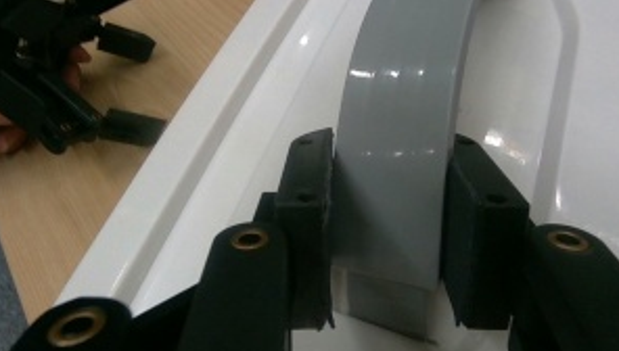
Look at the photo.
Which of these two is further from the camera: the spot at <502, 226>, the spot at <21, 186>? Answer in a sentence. The spot at <21, 186> is the farther one.
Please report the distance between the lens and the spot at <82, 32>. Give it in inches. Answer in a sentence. The depth is 13.1 inches.
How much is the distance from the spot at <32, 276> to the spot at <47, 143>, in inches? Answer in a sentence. It's about 3.3 inches.
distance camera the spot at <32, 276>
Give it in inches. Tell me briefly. Maybe 11.4 inches.
